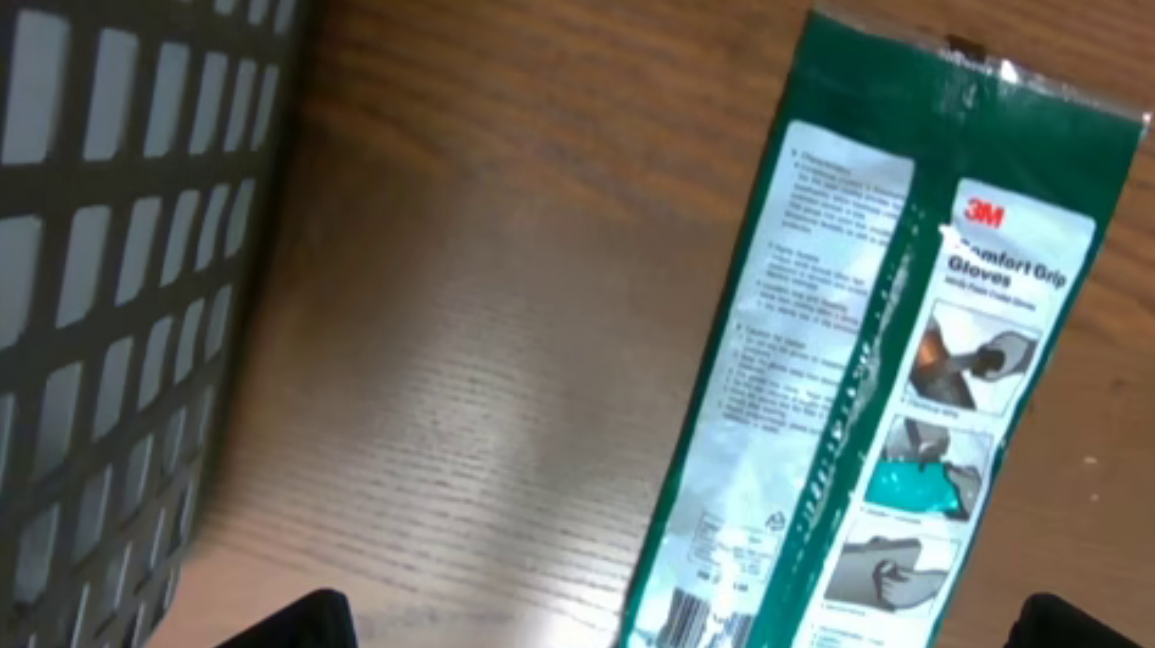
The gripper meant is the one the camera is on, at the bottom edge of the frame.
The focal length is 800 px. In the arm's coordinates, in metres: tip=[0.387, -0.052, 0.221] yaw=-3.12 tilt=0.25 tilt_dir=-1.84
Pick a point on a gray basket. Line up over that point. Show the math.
Gray basket: at (93, 30)
Spot straight below the gripper: (631, 316)
Gap right in the picture ≈ -0.103 m
Gap up in the picture ≈ 0.080 m
Picture right, in the arm's axes = (cos(yaw), sin(yaw)) = (cos(-3.12), sin(-3.12)) = (-1.000, -0.022)
Picture up, in the arm's axes = (-sin(yaw), cos(yaw)) = (0.022, -1.000)
Move = gap right × picture right + gap up × picture up = -0.103 × (-1.000, -0.022) + 0.080 × (0.022, -1.000) = (0.105, -0.078) m
New position = tip + move = (0.387, -0.052) + (0.105, -0.078) = (0.492, -0.130) m
Distance to move = √(0.105² + (-0.078)²) = 0.131 m
Lined up to begin with (within 0.02 m)? 0.131 ≥ 0.02, so no
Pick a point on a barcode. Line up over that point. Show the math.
Barcode: at (700, 637)
Spot straight below the gripper: (631, 316)
Gap right in the picture ≈ 0.028 m
Gap up in the picture ≈ -0.139 m
Picture right, in the arm's axes = (cos(yaw), sin(yaw)) = (cos(-3.12), sin(-3.12)) = (-1.000, -0.022)
Picture up, in the arm's axes = (-sin(yaw), cos(yaw)) = (0.022, -1.000)
Move = gap right × picture right + gap up × picture up = 0.028 × (-1.000, -0.022) + (-0.139) × (0.022, -1.000) = (-0.031, 0.138) m
New position = tip + move = (0.387, -0.052) + (-0.031, 0.138) = (0.356, 0.086) m
Distance to move = √((-0.031)² + 0.138²) = 0.141 m
Lined up to begin with (within 0.02 m)? 0.141 ≥ 0.02, so no
